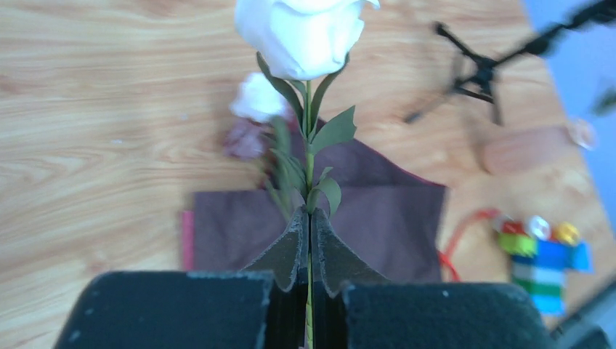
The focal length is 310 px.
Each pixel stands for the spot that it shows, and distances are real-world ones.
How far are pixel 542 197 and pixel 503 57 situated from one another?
10.48 inches

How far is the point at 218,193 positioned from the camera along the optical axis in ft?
0.99

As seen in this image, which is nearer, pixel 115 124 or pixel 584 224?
pixel 115 124

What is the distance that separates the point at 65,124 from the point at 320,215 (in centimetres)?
27.8

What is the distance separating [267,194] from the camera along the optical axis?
0.32 metres

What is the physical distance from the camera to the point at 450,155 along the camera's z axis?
0.46m

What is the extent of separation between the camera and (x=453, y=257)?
0.42 meters

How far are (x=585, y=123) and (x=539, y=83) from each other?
25.6 centimetres

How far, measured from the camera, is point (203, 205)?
29.4 cm

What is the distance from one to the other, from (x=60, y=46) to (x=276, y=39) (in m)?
0.30

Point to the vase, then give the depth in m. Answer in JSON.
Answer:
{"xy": [519, 150], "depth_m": 0.420}

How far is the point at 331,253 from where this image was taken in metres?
0.09

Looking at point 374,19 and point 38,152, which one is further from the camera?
point 374,19

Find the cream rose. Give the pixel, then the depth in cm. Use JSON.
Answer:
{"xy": [301, 36], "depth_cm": 10.7}

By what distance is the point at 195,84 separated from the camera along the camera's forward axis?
33.1 cm

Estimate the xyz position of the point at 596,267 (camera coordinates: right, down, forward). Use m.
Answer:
(0.491, 0.157, 0.540)

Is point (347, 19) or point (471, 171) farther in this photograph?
point (471, 171)

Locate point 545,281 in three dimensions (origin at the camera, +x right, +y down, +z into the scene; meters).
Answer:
(0.317, 0.143, 0.426)

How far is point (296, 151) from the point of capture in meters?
0.33
